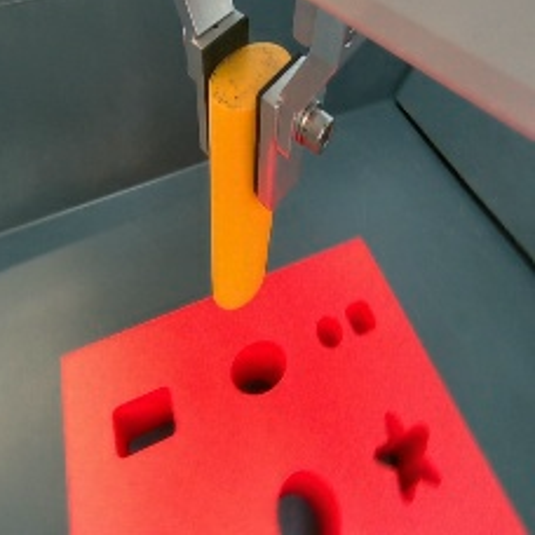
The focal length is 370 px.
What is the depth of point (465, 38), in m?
0.059
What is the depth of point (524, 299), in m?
0.321
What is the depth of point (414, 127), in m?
0.431
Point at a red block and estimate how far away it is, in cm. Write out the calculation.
Location: (320, 390)
Endpoints: (64, 387), (442, 387)
Span in the image = 442 − 64 = 378 px
Real span ≈ 23.8 cm
Depth = focal length × real span ÷ span in the image = 370 × 23.8 ÷ 378 = 23.3 cm
